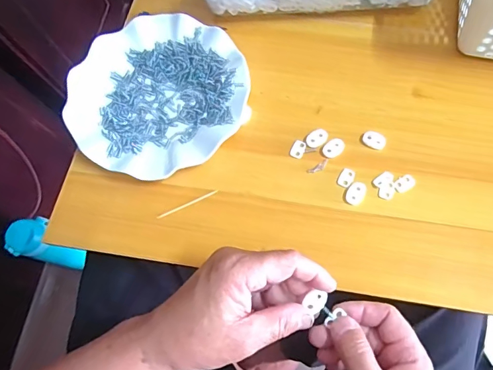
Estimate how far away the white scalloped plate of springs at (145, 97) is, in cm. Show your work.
Edge pixels: (63, 109), (248, 109)
Real size ≈ 19.6 cm
Size in the image = 248 - 63 = 185 px
Focal length ≈ 400 px
Depth = focal length × real size / size in the image = 400 × 19.6 / 185 = 42.4 cm
